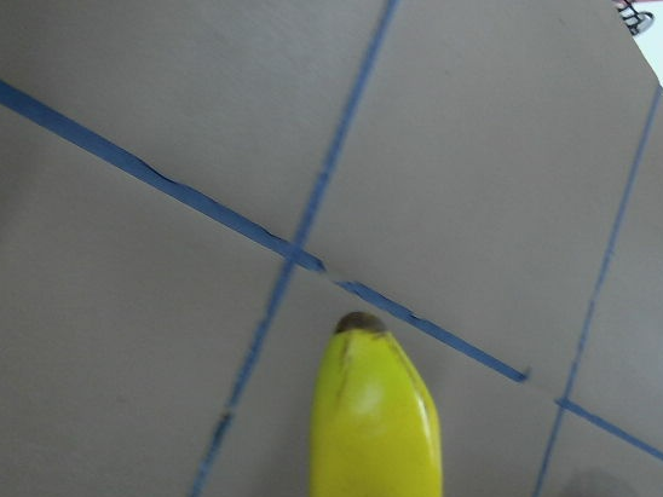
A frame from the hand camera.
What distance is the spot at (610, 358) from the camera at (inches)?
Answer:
26.1 in
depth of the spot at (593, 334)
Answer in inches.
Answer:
24.8 in
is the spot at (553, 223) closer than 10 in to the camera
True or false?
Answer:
false
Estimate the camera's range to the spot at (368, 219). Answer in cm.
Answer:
40.5 cm
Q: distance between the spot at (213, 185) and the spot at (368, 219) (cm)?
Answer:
12.4 cm
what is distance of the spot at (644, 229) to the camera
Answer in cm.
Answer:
68.6 cm
